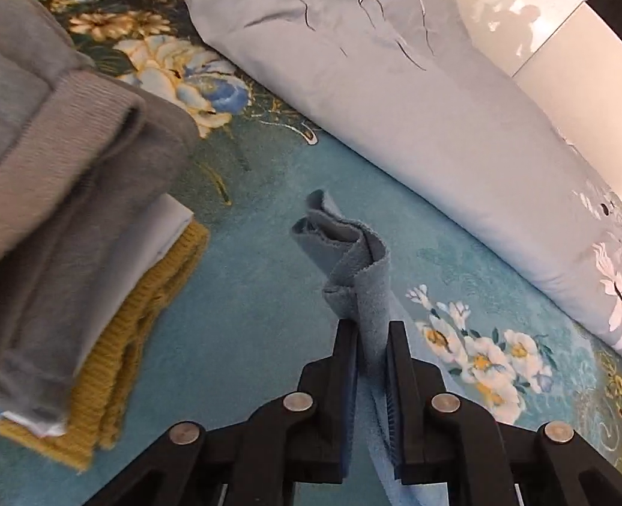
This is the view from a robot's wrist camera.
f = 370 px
distance from camera to the bed located at (239, 339)?
(A) 17cm (B) 27cm
Answer: B
Tell me the distance from the viewpoint to the spot at pixel (265, 364).
(A) 26cm (B) 13cm (C) 109cm (D) 54cm
Answer: A
If I drew a straight line from the bed located at (239, 339) to the spot at pixel (124, 20), how long would it be?
(A) 46cm (B) 96cm (C) 203cm (D) 426cm
Answer: A
If you measured from the camera, would the spot at pixel (387, 4) or the spot at pixel (124, 20) be closer?
(A) the spot at pixel (124, 20) (B) the spot at pixel (387, 4)
Answer: A
Which is more close to camera, the spot at pixel (520, 214) or the spot at pixel (422, 495)?
(A) the spot at pixel (422, 495) (B) the spot at pixel (520, 214)
Answer: A
Is the spot at pixel (137, 320) more in the foreground than the spot at pixel (65, 309)?
(A) Yes (B) No
Answer: B
From the spot at pixel (265, 364), how far is the spot at pixel (520, 214)?
(A) 69cm (B) 42cm
Answer: B
